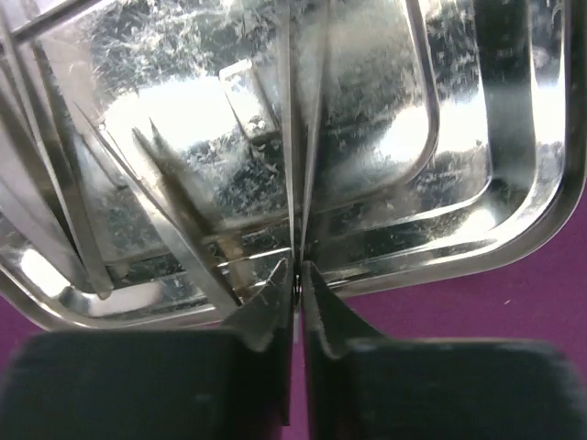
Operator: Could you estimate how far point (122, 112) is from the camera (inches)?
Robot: about 5.2 in
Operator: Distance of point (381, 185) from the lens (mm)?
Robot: about 131 mm
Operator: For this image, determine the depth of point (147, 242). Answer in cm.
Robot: about 16.0 cm
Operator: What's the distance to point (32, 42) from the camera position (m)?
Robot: about 0.124 m
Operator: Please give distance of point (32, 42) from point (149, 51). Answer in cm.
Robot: about 4.3 cm
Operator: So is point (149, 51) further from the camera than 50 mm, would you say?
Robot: yes
